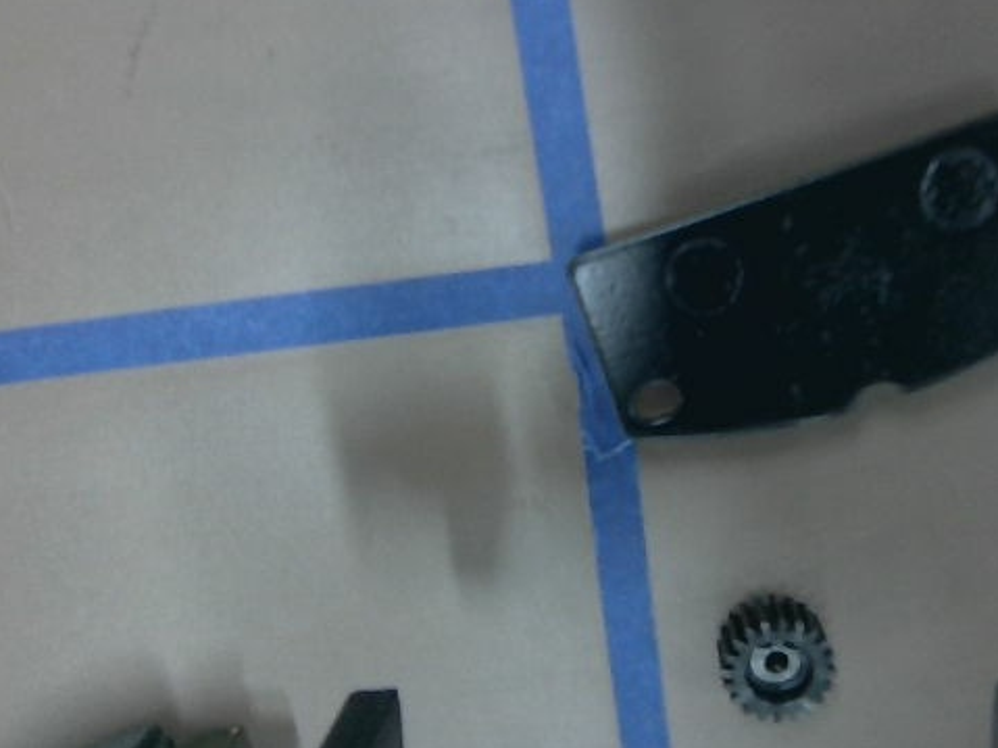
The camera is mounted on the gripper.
Operator: Edge to edge, how wide is the small black toothed bearing gear?
Robot: 2.1 cm
Operator: How far into the scene is the small black toothed bearing gear, counting from the camera?
Robot: 18.6 cm
